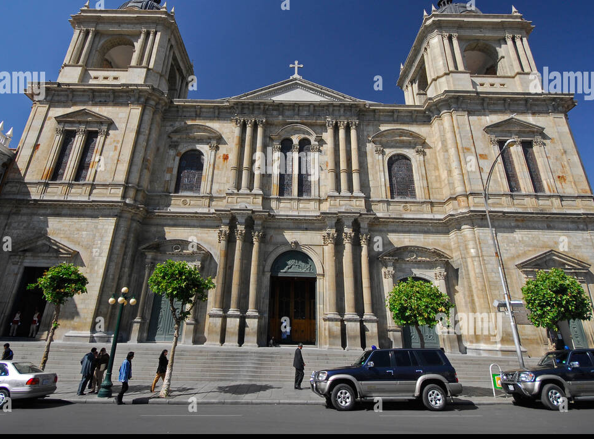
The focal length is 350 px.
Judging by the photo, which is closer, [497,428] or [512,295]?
[497,428]

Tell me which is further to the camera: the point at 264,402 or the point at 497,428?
the point at 264,402

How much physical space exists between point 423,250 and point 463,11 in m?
20.9

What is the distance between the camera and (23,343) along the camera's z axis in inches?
656

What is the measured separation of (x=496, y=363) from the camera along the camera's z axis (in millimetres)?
15785

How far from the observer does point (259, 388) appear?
549 inches

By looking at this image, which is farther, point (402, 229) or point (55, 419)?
point (402, 229)

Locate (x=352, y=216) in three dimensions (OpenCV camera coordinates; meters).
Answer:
(3.25, -0.27, 20.55)

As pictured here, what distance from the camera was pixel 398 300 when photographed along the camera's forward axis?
52.3 ft

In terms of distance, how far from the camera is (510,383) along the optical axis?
1182 centimetres

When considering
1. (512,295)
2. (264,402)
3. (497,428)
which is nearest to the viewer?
(497,428)

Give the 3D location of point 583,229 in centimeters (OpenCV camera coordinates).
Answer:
(1623, 50, 2034)

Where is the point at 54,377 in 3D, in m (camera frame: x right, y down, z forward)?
(-7.66, 4.94, 11.12)

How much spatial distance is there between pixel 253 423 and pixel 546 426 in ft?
22.2

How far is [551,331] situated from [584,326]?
8.36ft

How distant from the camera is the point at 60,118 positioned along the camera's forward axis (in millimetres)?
22294

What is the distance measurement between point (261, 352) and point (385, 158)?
1454 cm

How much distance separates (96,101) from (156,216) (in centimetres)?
965

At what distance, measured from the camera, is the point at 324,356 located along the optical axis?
1757cm

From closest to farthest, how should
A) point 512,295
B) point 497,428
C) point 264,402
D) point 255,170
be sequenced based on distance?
point 497,428 < point 264,402 < point 512,295 < point 255,170

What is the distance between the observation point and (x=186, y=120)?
2402 cm

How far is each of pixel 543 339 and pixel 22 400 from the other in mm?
22280

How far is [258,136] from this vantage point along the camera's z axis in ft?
76.2
